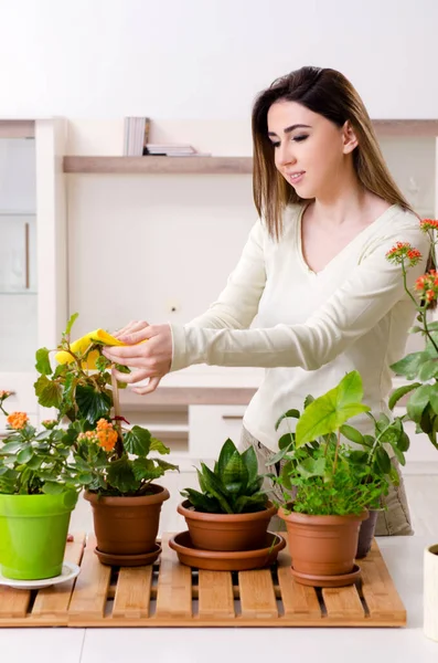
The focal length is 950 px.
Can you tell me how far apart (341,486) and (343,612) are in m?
0.17

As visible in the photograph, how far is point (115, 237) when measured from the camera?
484cm

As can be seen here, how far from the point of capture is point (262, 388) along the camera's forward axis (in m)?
2.00

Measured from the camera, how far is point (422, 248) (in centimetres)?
185

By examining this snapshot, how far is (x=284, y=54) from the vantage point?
486cm

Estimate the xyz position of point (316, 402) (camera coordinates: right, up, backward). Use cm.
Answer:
(13, -10, -127)

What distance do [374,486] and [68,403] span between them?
0.47 m

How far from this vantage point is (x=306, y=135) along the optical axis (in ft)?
6.12

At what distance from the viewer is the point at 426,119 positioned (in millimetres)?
4520

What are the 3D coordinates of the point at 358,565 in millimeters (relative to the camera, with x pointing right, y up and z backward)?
(210, -352, -1432)

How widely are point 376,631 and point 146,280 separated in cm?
375

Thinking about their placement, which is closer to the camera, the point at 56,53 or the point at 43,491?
the point at 43,491

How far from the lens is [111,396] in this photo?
1.47 meters

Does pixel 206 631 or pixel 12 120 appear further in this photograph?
pixel 12 120

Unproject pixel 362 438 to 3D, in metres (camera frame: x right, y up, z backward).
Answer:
(0.21, -0.15, -1.36)

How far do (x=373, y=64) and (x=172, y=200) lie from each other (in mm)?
1231

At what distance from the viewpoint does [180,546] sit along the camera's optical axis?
1417mm

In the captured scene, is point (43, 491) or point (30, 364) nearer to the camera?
point (43, 491)

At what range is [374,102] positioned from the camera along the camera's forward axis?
4.80 m

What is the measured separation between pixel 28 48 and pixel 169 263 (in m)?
1.34

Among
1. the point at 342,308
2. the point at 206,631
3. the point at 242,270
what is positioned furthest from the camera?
the point at 242,270

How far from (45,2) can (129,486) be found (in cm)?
405

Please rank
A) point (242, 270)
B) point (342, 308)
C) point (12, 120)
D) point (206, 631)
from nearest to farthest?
point (206, 631)
point (342, 308)
point (242, 270)
point (12, 120)
